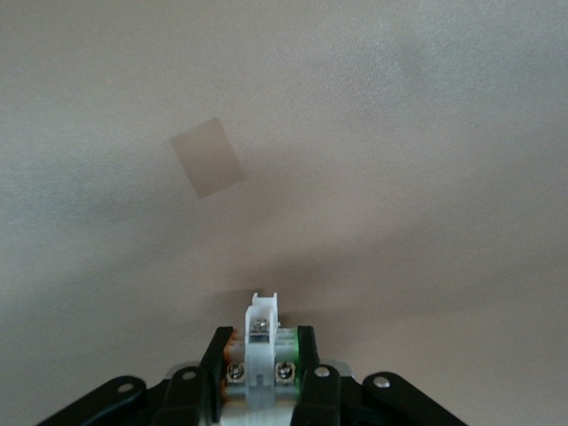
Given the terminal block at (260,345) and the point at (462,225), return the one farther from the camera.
The point at (462,225)

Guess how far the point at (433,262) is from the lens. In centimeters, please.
Approx. 17.2 centimeters

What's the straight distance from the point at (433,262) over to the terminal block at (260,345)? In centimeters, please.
Approx. 9.5 centimeters

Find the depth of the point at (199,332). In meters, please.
Approx. 0.174 meters

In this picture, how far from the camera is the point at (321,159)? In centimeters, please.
Approx. 15.5 centimeters

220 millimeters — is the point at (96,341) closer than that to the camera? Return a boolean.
True

